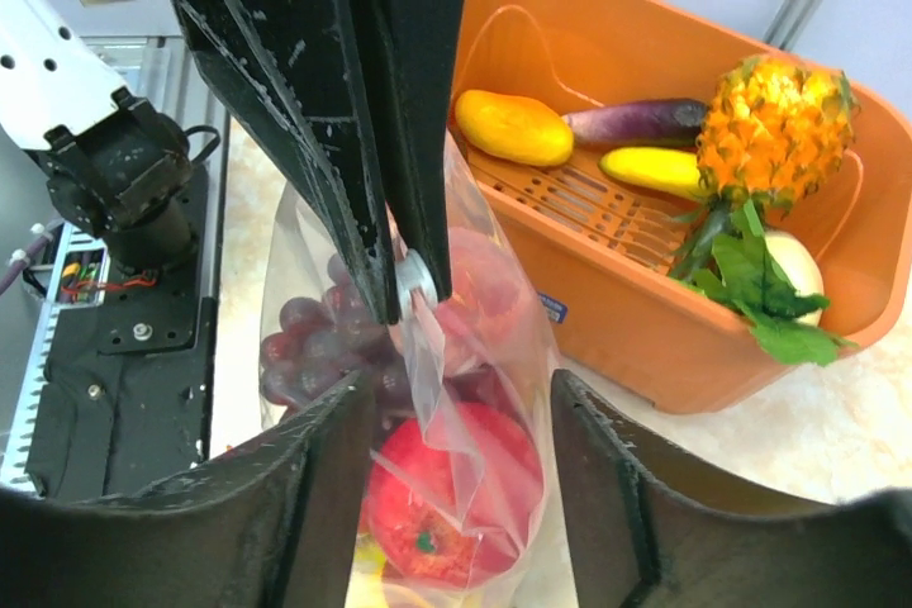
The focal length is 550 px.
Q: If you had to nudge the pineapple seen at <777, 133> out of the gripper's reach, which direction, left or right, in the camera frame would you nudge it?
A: right
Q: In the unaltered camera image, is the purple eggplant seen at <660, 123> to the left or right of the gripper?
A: right
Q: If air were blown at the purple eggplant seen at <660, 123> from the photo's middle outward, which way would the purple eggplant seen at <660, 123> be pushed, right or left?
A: right
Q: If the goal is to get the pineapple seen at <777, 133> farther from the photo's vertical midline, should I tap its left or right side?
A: left
